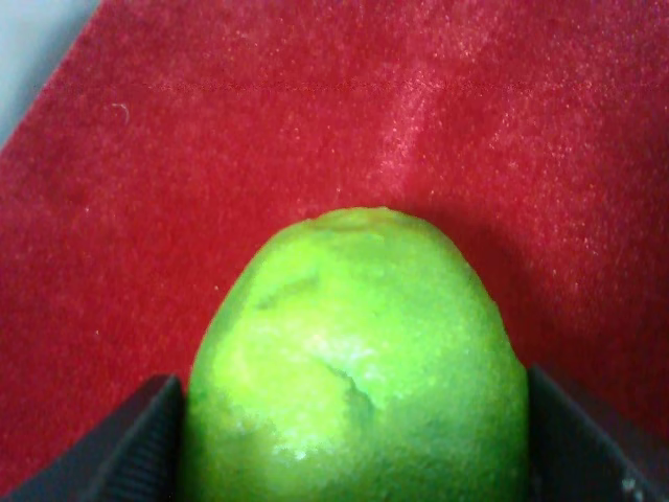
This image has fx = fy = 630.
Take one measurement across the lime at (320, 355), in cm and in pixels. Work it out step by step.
Real span ≈ 5.4 cm
Opposite edges: (197, 355), (514, 355)
Span in the image = 514 - 197 = 317 px
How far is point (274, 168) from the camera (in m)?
0.173
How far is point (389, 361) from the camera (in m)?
0.093
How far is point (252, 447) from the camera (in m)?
0.092
